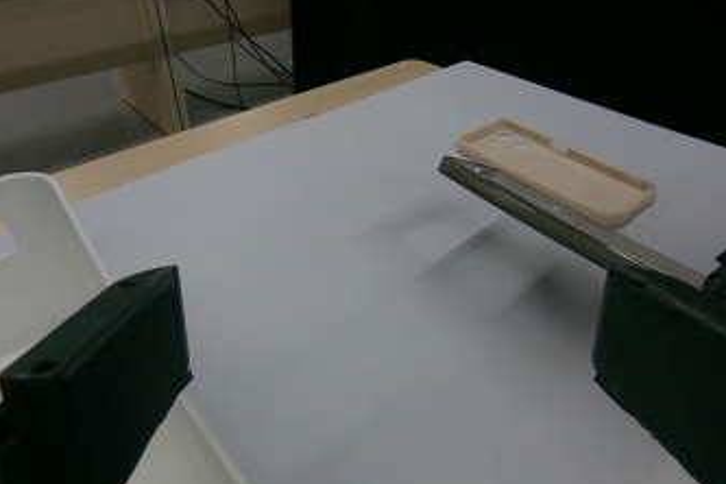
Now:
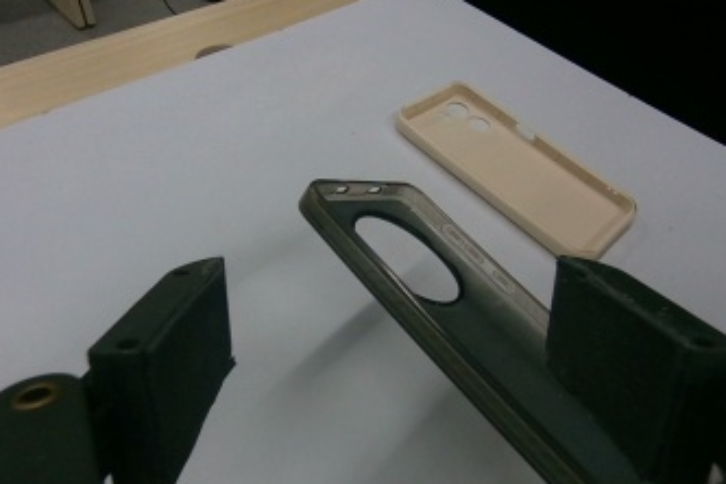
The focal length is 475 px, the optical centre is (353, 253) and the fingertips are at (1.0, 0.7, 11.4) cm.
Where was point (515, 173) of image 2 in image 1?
[555, 173]
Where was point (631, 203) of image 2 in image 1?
[651, 186]
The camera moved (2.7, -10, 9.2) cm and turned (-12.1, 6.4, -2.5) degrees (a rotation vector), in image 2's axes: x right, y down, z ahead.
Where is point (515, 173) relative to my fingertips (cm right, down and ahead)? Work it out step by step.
In image 1: (555, 173)
Lens distortion: small
Corrected for the turn = (555, 173) rotated by (12.1, -6.4, 2.5) degrees = (510, 78)
Parallax in y = 78 - 173 = -95 px
Pixels from centre = 78 - 253 = -175 px
Depth = (focal length * move down - pixels from centre * move ahead) / parallax = (475 * (-10) - (-175) * 9.2) / (-95) = (-4750 - (-1610)) / (-95) = -3140 / (-95) = 33.1 cm
Right of the camera = (x - centre x) * depth / focal length = (515 - 353) * 33.1 / 475 = 11.3 cm
Down from the camera = (y - centre y) * depth / focal length = (173 - 253) * 33.1 / 475 = -5.6 cm
Offset = (right, down, depth) - fingertips = (11.3, -5.6, 33.1) - (1.0, 0.7, 11.4) = (10.3, -6.3, 21.7) cm
Is that point where the fingertips would close? no
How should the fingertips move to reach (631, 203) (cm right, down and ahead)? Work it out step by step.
In image 1: (651, 186)
Lens distortion: small
Corrected for the turn = (651, 186) rotated by (12.1, -6.4, 2.5) degrees = (599, 99)
Parallax in y = 99 - 203 = -104 px
Pixels from centre = 99 - 253 = -154 px
Depth = (focal length * move down - pixels from centre * move ahead) / parallax = (475 * (-10) - (-154) * 9.2) / (-104) = (-4750 - (-1416.8)) / (-104) = -3333.2 / (-104) = 32.0 cm
Right of the camera: about 18.9 cm
Down from the camera: about -3.4 cm
Offset = (right, down, depth) - fingertips = (18.9, -3.4, 32.0) - (1.0, 0.7, 11.4) = (17.9, -4.1, 20.6) cm
Is that point where the fingertips would close? no
